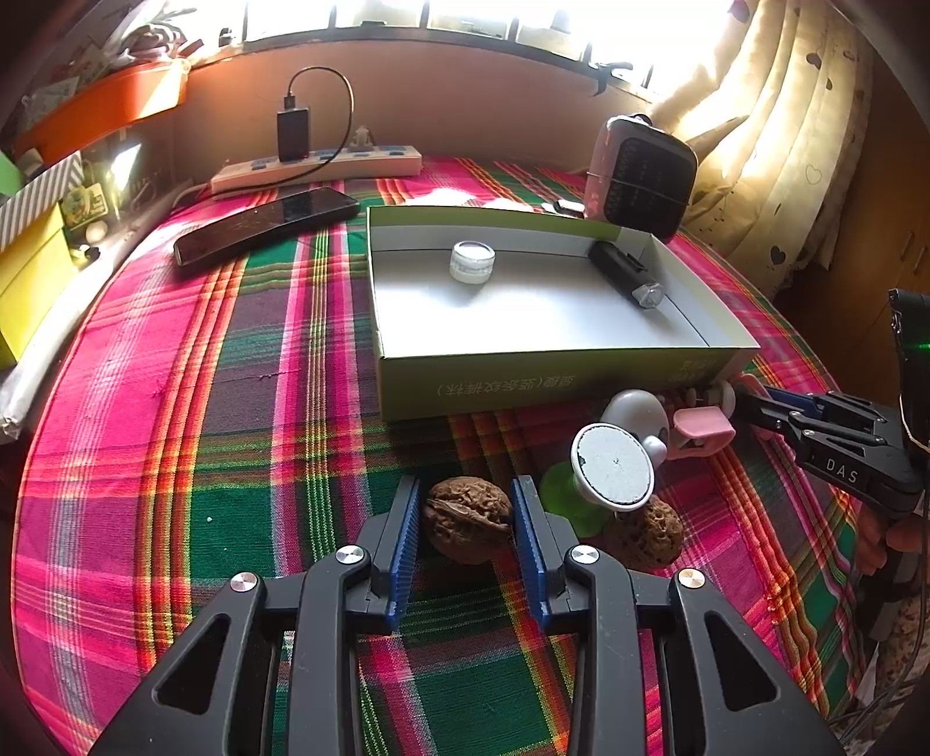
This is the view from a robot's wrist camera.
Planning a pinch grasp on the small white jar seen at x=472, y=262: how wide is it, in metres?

0.027 m

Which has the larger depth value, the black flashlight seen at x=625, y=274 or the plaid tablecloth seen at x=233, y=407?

the black flashlight

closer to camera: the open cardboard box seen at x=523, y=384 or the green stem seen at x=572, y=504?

the green stem

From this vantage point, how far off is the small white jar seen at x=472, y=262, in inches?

8.1 in

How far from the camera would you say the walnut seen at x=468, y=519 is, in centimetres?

10.2 cm

